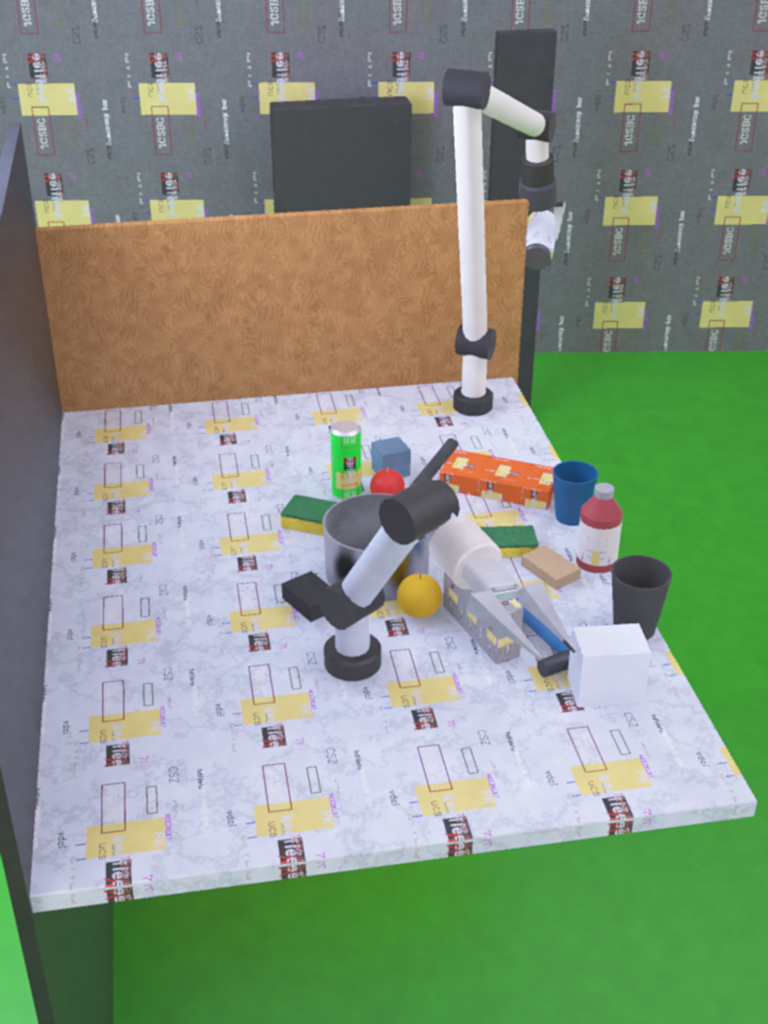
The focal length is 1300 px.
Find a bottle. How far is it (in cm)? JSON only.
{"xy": [599, 531], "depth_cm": 203.8}
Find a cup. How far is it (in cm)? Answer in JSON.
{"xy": [639, 591], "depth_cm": 186.9}
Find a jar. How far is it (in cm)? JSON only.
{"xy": [539, 240], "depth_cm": 276.6}
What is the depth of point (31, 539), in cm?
185.7
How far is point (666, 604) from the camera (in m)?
3.520
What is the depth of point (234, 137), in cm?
438.2
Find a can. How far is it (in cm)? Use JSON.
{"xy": [346, 459], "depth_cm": 221.7}
